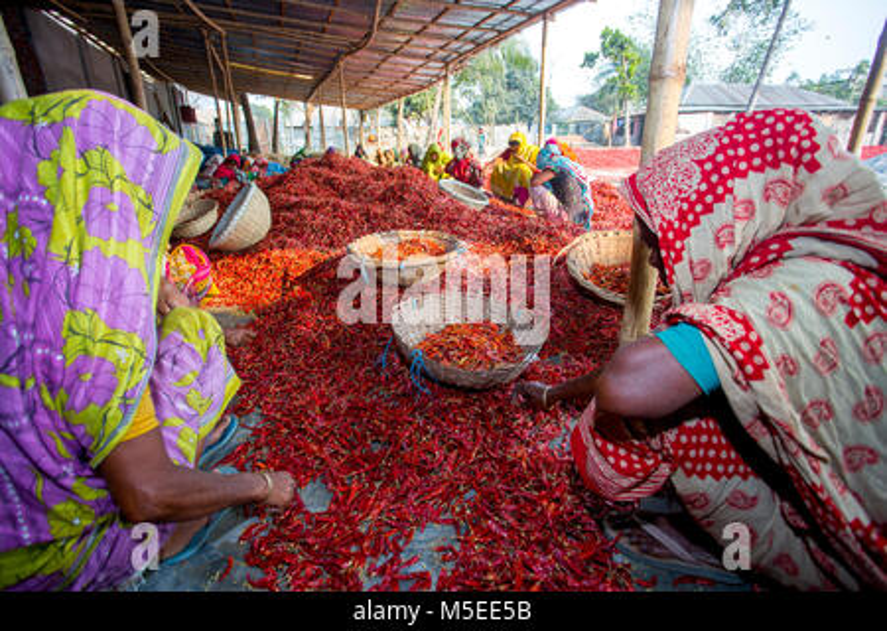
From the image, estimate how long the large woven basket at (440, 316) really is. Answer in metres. The estimated length of the large woven basket at (440, 316) is 0.54 m.
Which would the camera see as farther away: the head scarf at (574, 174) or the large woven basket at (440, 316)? Of the head scarf at (574, 174) and the large woven basket at (440, 316), the one sitting further away is the head scarf.
